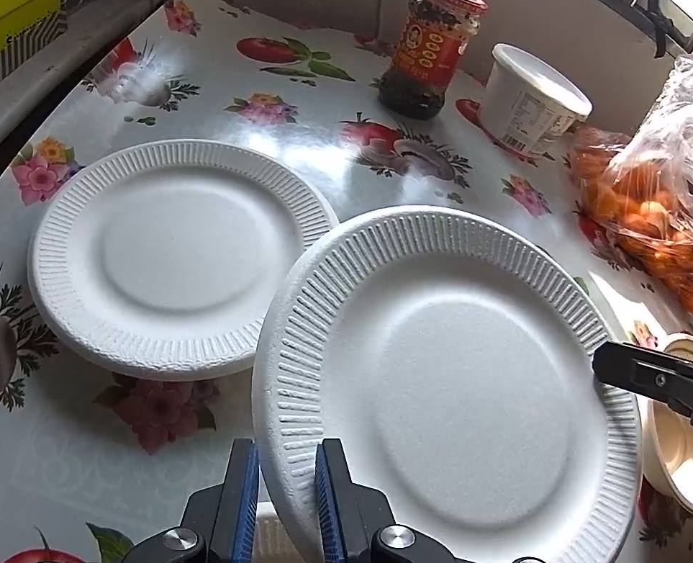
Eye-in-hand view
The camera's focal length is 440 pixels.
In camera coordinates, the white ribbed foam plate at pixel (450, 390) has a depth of 6.3 inches.
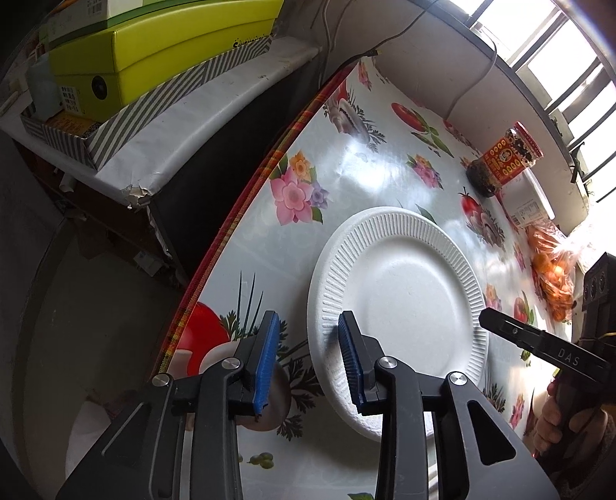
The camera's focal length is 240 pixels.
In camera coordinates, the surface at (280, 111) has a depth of 14.1 inches.
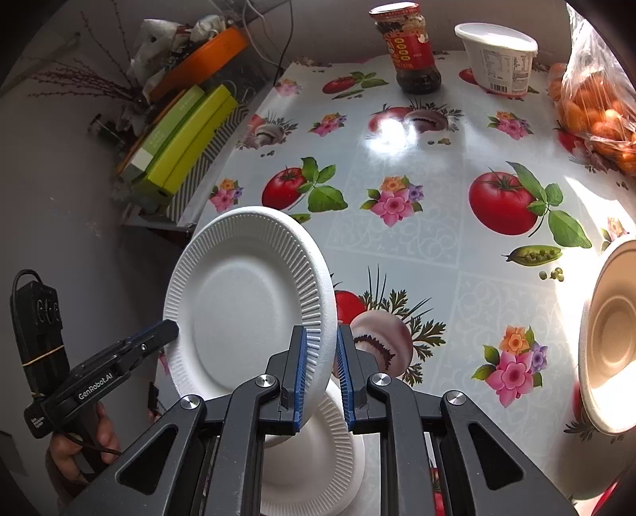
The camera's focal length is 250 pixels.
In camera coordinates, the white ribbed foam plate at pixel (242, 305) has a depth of 6.4 inches.
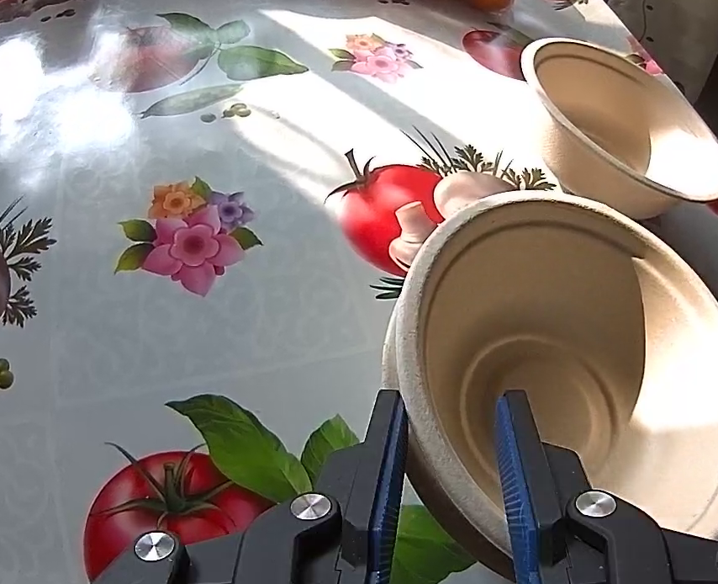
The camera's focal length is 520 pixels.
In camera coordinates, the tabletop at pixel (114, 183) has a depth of 8.2 inches.
